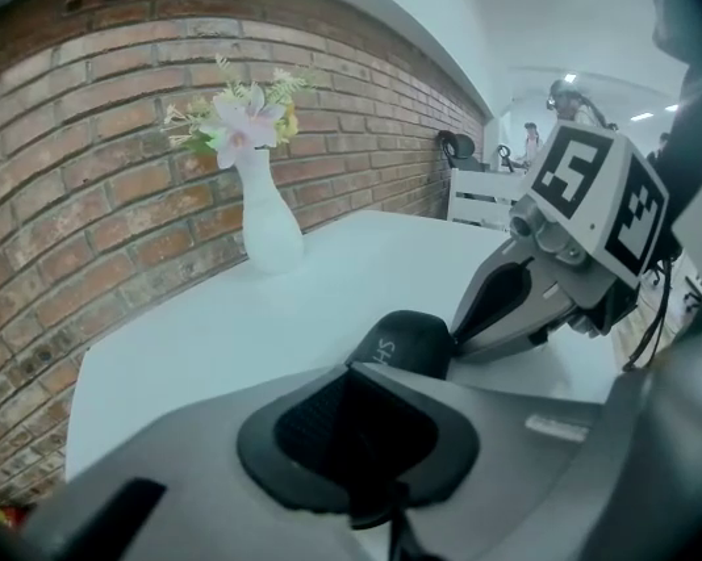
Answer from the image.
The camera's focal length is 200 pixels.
Q1. How far from the camera would you say the point at <339, 109> is? Measure in mm. Roughly is fine. Format: JSON
A1. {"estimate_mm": 446}

Q2. I'm checking: the point at <446, 192> further than 2200 millimeters from the camera? Format: JSON
A2. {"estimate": false}

Q3. distance from camera to the point at <381, 287>? Measure in mm. Roughly is fine. Format: JSON
A3. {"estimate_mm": 279}

Q4. Taking the point at <485, 208> as the closer one, how much farther is the point at <489, 163>? Measure in mm. Roughly is fine. Format: JSON
A4. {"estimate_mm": 1248}

